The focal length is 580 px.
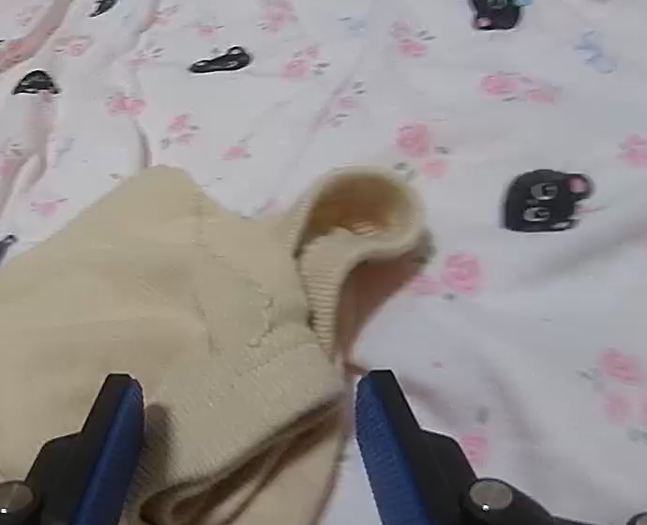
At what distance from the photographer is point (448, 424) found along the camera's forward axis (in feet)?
0.426

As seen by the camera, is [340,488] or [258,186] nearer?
[340,488]

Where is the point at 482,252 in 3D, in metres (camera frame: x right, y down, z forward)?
(0.045, -0.002, 0.158)

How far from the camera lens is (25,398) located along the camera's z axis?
134 millimetres

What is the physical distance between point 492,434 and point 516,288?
0.140ft

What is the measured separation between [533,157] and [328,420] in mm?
106

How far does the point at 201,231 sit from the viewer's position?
0.529ft

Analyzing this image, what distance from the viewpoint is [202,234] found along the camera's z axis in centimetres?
15.9

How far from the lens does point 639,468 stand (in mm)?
111

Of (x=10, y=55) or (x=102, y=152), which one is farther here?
(x=10, y=55)

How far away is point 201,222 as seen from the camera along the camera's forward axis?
0.539 ft

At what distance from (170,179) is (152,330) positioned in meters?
0.063

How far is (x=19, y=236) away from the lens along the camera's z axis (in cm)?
22.6

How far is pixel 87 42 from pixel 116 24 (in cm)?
2.2

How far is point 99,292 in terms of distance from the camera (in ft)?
0.520

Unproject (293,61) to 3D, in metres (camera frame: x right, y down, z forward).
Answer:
(-0.012, -0.090, 0.249)

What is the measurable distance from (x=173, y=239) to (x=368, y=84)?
0.102 meters

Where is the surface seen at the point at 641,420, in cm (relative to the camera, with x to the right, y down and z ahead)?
(7.7, 3.8, 11.9)

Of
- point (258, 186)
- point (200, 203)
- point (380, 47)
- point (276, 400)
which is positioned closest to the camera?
point (276, 400)

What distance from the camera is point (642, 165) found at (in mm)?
163

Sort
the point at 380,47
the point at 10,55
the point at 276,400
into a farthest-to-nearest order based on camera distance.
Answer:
the point at 10,55, the point at 380,47, the point at 276,400

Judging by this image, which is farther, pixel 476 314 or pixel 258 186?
pixel 258 186
